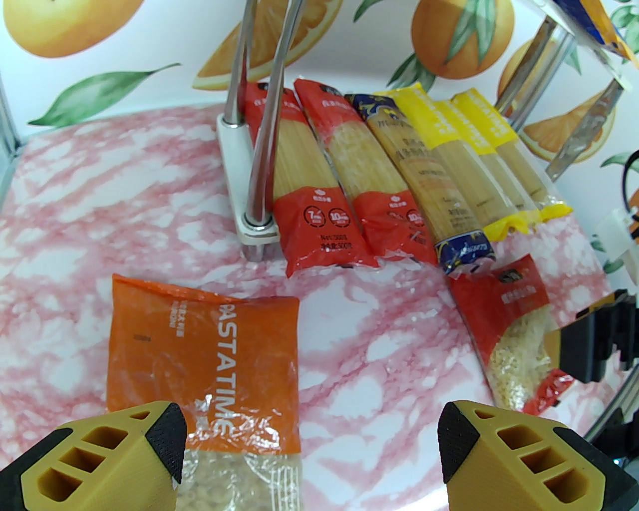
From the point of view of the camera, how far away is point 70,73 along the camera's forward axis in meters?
0.373

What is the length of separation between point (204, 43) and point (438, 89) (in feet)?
1.597

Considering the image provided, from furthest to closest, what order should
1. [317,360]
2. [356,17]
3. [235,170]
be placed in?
1. [356,17]
2. [235,170]
3. [317,360]

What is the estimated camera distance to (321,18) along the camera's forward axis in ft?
1.460

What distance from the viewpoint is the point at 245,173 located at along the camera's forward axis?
1.129 ft

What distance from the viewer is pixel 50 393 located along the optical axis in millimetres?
236

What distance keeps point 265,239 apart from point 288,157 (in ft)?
0.276

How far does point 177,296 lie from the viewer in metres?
0.287

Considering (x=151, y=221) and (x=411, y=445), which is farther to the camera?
(x=151, y=221)

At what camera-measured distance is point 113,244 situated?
0.340 meters

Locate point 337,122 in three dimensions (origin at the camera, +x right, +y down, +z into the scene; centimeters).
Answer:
(3.2, -15.6, 36.7)

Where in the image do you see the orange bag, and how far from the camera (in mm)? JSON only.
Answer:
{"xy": [199, 350], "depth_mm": 257}

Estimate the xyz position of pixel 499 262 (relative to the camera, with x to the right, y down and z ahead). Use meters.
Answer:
(0.286, 0.008, 0.448)

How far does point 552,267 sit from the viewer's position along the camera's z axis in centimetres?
47.8

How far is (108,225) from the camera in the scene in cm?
35.0

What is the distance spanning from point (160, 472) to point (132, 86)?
57.7 centimetres

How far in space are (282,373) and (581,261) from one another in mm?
638

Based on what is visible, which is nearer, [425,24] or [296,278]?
[296,278]
